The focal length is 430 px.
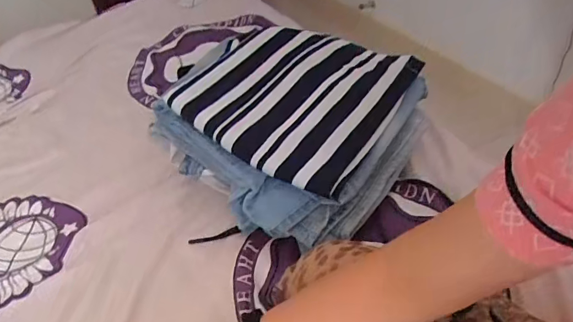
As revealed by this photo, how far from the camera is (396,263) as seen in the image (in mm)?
387

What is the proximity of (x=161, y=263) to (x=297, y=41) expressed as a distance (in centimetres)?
37.2

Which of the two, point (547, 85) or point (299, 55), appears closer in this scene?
point (299, 55)

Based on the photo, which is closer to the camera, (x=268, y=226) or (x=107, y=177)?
(x=268, y=226)

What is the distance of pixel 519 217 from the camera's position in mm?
291

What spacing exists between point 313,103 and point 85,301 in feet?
1.24

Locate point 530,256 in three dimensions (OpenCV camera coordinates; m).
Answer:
(0.170, 0.066, 0.297)

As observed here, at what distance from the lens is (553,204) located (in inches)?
10.64

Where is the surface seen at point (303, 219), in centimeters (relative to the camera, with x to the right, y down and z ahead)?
(2.2, 7.2, 52.9)

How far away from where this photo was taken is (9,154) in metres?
0.73

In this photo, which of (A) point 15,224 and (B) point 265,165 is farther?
(A) point 15,224

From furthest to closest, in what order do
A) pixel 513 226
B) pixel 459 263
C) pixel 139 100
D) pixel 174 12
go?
pixel 174 12 > pixel 139 100 > pixel 459 263 > pixel 513 226

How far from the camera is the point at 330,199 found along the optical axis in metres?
0.53

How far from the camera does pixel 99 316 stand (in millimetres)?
509

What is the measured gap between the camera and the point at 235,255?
0.56 meters

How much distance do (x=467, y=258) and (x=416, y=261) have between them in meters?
0.04

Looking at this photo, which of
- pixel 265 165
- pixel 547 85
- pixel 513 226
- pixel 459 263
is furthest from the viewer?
pixel 547 85

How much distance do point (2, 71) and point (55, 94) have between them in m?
0.16

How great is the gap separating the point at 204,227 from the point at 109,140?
9.47 inches

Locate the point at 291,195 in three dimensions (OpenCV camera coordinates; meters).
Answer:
(0.007, 0.043, 0.532)

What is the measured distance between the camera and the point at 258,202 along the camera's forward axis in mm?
544

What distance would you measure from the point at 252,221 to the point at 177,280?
0.12 m

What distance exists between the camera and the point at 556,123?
0.27 m
